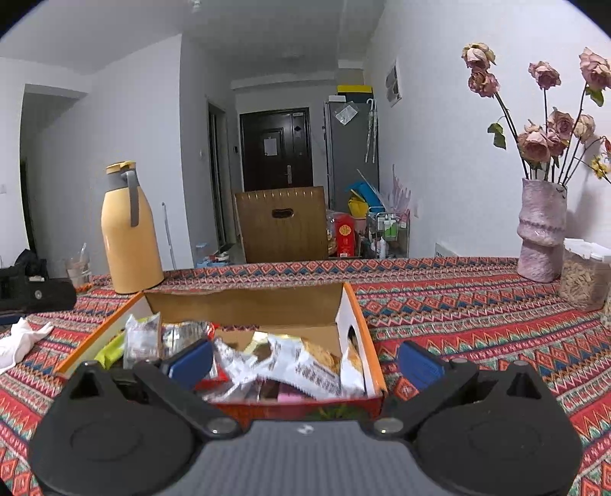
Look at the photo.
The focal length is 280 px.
> Depth-wise, which is further back, the cracker packet at (306, 363) or the orange-edged cardboard box at (244, 303)?
orange-edged cardboard box
> Depth to the point at (173, 99), please. [mm] Number only.
2272
> Between the point at (110, 257) and the point at (158, 92), which is further from where the shot was taken?
point at (158, 92)
> Next, the distance between the orange-edged cardboard box at (244, 303) and the cracker packet at (306, 363). [mm] Number only.
193
